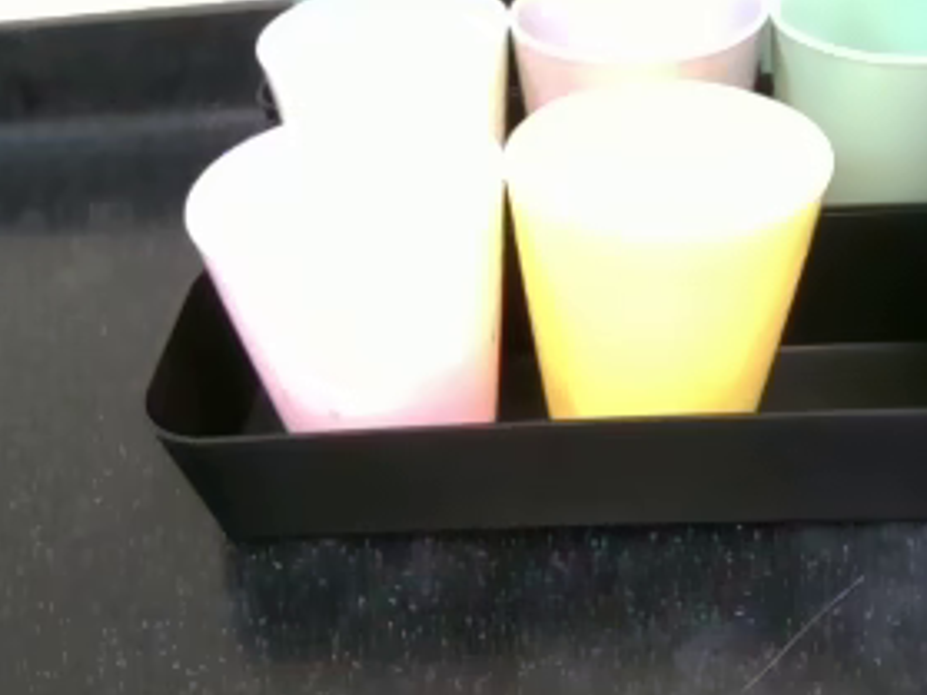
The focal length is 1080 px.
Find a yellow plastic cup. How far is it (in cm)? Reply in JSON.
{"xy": [666, 251], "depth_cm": 23.4}
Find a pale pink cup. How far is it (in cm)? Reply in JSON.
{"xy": [343, 284], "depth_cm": 23.8}
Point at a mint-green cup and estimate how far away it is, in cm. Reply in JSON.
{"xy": [915, 68], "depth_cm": 28.8}
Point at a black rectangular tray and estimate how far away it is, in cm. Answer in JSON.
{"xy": [682, 477], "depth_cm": 26.7}
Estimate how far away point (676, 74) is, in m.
0.300
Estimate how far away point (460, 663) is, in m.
0.263
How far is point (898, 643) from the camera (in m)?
0.256
